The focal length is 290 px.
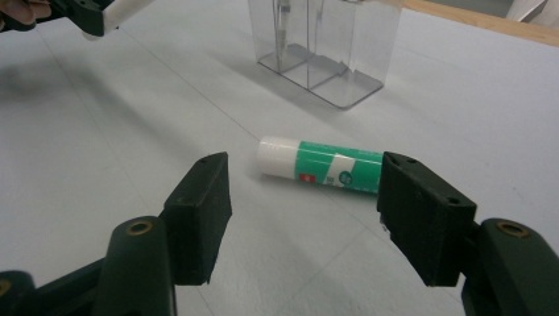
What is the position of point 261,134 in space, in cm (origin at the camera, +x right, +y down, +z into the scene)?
(-1.3, -1.8, 22.6)

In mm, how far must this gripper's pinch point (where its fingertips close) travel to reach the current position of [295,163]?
63

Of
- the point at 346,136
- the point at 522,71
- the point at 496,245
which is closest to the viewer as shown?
the point at 496,245

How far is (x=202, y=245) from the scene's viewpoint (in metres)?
0.072

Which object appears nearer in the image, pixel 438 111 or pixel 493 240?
pixel 493 240

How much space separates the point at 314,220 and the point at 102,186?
15.0 centimetres

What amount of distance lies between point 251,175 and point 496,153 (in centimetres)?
16.9

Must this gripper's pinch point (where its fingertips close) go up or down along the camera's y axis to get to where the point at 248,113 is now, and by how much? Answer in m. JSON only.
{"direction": "up", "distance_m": 0.046}

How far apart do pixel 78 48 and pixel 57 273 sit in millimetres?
321

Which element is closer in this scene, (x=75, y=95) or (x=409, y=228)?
(x=409, y=228)

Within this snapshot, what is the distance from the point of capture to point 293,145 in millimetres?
179

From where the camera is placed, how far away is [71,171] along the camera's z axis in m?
0.214

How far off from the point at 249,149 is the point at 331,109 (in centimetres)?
7.9

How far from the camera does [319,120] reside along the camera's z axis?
0.762 feet

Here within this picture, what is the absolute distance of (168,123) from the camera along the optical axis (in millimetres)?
245

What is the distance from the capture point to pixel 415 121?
222mm

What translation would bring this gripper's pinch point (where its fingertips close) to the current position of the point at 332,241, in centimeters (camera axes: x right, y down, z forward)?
(2.2, 3.9, 4.8)

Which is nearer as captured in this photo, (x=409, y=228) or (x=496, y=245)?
(x=496, y=245)

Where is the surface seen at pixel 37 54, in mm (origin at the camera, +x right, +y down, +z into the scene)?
(-304, -131, 359)

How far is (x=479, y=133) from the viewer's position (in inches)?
8.22

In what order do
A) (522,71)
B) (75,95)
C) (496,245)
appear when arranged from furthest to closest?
(75,95) > (522,71) > (496,245)

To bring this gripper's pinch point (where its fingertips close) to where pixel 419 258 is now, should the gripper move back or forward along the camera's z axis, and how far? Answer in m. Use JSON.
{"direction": "back", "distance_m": 0.033}

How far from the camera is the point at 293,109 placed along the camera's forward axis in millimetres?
245

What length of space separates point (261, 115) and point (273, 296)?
14.6cm

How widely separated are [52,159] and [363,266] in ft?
0.795

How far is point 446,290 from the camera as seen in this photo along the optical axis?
0.138 m

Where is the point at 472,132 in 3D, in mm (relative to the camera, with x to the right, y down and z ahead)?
(144, -19, 211)
